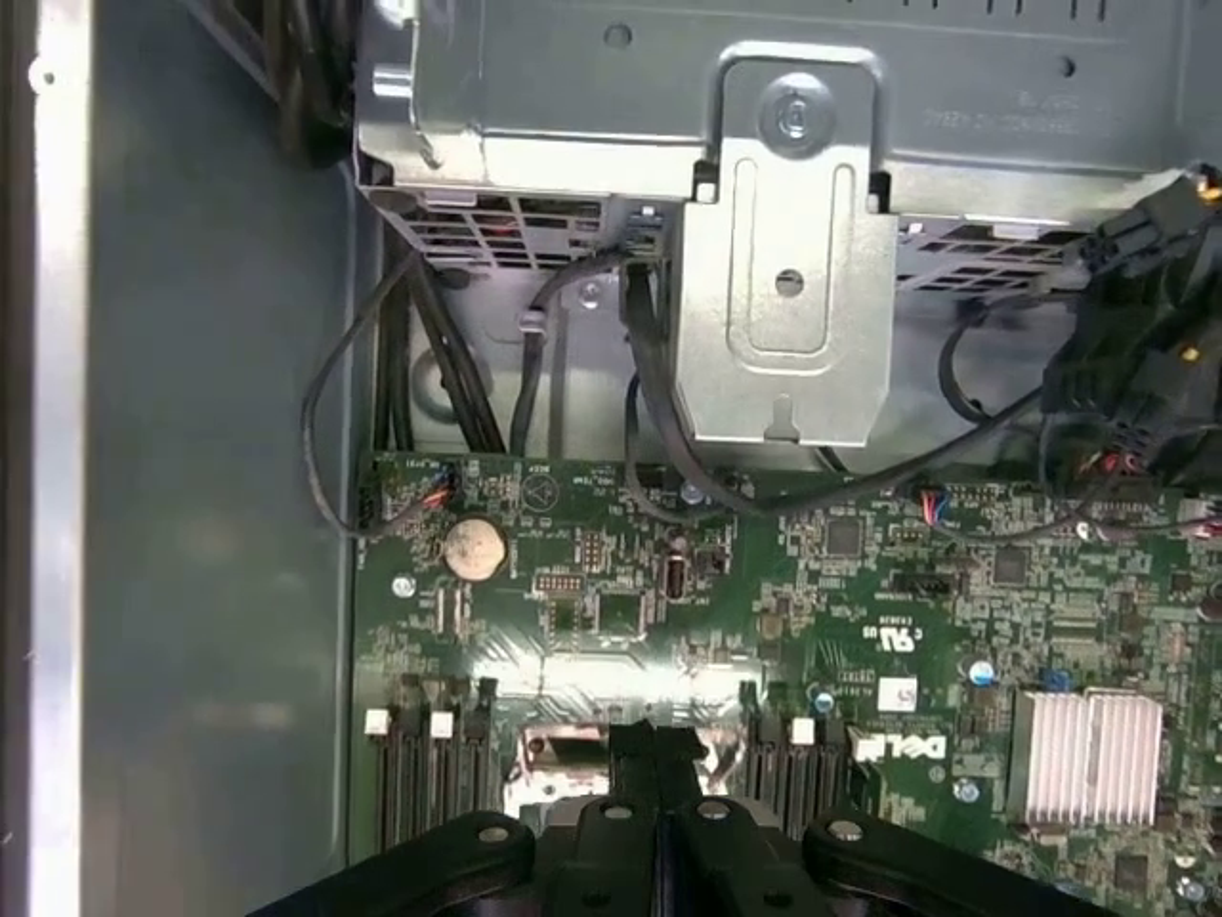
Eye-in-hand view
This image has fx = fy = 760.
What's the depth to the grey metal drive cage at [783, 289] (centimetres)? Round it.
17 cm.
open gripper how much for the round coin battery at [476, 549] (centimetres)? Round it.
2 cm.
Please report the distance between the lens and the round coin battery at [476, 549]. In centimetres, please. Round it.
25 cm.
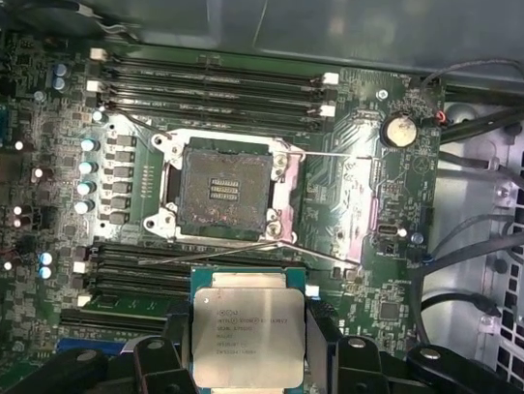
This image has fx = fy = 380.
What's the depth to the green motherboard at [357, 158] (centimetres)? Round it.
26 cm.
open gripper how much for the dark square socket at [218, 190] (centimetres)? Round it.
6 cm.
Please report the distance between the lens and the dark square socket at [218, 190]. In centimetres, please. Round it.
26 cm.
